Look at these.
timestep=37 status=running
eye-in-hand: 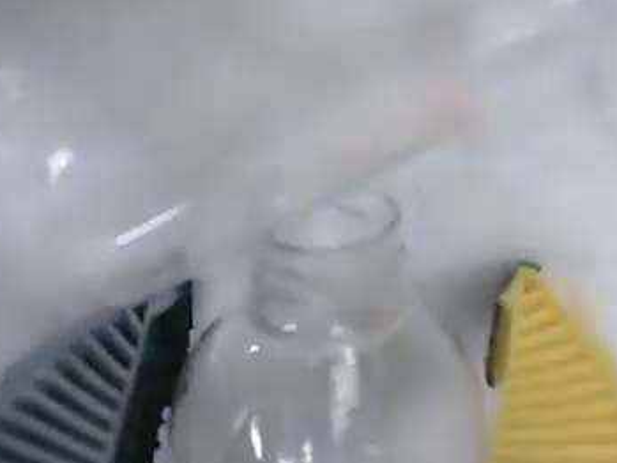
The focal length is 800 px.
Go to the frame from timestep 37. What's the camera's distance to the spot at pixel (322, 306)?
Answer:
0.110 m.
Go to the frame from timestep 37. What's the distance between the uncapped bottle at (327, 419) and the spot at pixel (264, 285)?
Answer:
0.020 m.
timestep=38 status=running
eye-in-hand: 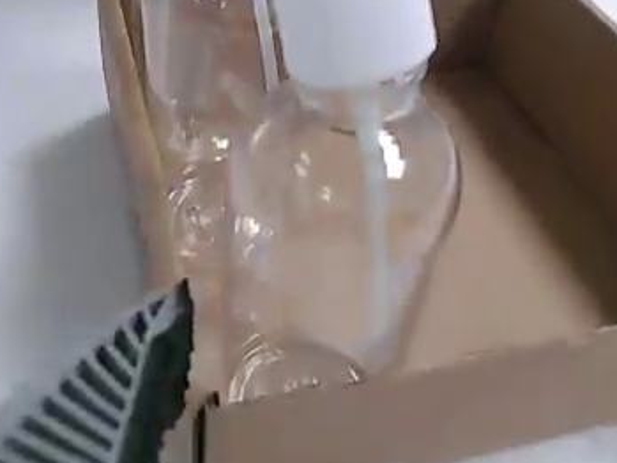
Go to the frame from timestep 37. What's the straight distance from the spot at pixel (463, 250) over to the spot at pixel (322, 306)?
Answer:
0.027 m.
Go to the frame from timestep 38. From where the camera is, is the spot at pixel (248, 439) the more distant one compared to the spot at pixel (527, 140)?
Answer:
No.
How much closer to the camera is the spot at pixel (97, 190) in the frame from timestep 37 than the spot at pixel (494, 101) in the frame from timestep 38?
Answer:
0.187 m.
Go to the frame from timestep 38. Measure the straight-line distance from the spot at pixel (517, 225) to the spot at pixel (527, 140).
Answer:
0.037 m.
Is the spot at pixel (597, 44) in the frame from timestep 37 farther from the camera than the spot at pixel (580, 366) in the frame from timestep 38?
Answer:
No.
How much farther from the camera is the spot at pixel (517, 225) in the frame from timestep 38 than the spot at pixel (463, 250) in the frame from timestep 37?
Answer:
0.150 m.
